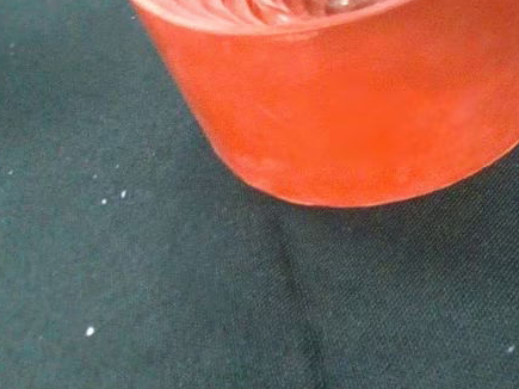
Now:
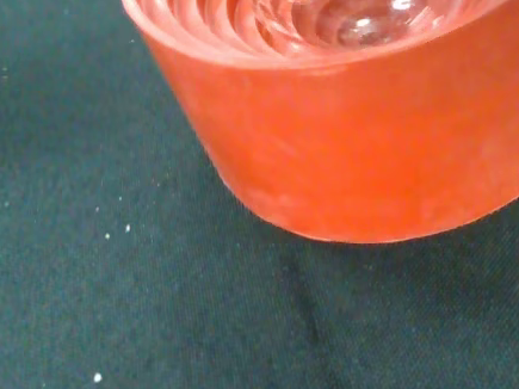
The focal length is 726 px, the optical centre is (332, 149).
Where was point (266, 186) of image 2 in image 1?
[250, 151]
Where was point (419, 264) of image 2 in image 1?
[394, 225]
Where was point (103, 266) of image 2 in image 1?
[98, 228]
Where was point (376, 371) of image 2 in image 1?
[348, 323]
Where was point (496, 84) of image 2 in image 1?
[463, 50]
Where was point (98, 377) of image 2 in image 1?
[91, 330]
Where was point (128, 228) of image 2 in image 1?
[123, 194]
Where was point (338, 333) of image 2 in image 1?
[315, 289]
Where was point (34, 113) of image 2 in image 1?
[38, 87]
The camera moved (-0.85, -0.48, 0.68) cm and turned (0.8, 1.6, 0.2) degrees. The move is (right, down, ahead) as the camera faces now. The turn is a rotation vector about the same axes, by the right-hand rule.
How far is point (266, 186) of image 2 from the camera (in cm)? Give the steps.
In image 1: (250, 151)
Lens distortion: small
With the camera's turn undone = (250, 151) rotated by (-0.8, -1.6, -0.2) degrees = (229, 161)
Shift in x = 229 − 266 = -37 px
Pixels from centre = 229 − 332 = -103 px
Depth = (focal length × move right − pixels from centre × move ahead) ÷ shift = (726 × (-0.85) − (-103) × 0.68) ÷ (-37) = (-617.1 − (-70.04)) ÷ (-37) = -547.06 ÷ (-37) = 14.8 cm
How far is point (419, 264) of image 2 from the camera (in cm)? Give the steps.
In image 1: (394, 225)
Lens distortion: small
With the camera's turn undone = (394, 225) rotated by (-0.8, -1.6, -0.2) degrees = (374, 235)
Shift in x = 374 − 419 = -45 px
Pixels from centre = 374 − 332 = 42 px
Depth = (focal length × move right − pixels from centre × move ahead) ÷ shift = (726 × (-0.85) − 42 × 0.68) ÷ (-45) = (-617.1 − 28.56) ÷ (-45) = -645.66 ÷ (-45) = 14.3 cm
